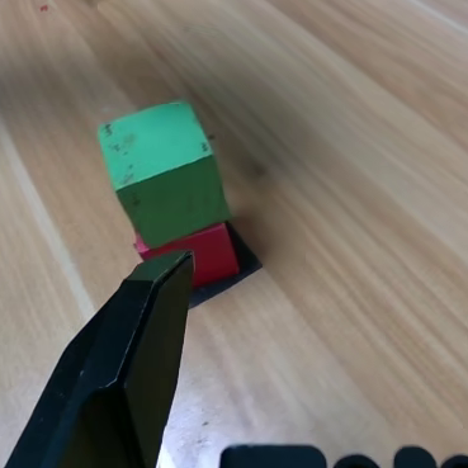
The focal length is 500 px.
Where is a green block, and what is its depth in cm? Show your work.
Location: (157, 154)
Opposite edges: (140, 111), (187, 233)
Apparent size = sqrt((187 - 140)^2 + (233 - 111)^2) = 131 px
Real size: about 5.6 cm
Distance = focal length * real size / apparent size = 500 * 5.6 / 131 = 21.4 cm
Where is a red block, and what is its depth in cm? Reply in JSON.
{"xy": [214, 259], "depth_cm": 23.8}
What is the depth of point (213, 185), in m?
0.206
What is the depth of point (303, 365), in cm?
22.2
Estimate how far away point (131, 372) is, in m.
0.083
